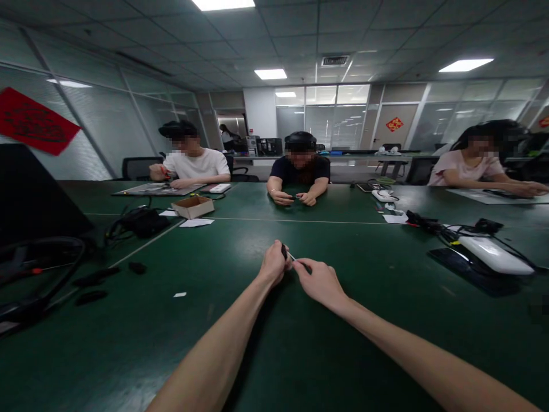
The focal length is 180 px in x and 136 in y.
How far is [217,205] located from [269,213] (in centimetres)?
28.2

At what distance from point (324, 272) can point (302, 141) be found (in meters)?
0.902

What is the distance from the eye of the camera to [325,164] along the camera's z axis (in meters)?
1.150

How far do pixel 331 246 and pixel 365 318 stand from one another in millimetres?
282

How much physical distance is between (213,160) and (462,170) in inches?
72.52

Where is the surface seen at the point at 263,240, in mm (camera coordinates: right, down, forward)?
(-35, 154, 595)

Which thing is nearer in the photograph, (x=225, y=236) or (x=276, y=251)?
(x=276, y=251)

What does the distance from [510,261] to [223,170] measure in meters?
1.522

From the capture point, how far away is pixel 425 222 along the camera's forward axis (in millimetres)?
578

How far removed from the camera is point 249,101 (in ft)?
16.568

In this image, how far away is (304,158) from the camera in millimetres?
1014

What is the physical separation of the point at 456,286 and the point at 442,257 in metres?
0.112

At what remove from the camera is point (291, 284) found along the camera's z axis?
39.5 centimetres

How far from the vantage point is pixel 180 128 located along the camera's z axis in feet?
3.934

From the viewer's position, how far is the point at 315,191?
2.950 feet

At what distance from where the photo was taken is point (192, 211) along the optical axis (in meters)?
0.750

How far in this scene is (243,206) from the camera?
2.835 ft

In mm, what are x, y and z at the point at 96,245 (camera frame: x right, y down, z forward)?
(-514, 153, 575)

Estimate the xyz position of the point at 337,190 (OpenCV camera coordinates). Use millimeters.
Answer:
(390, -129, 1053)
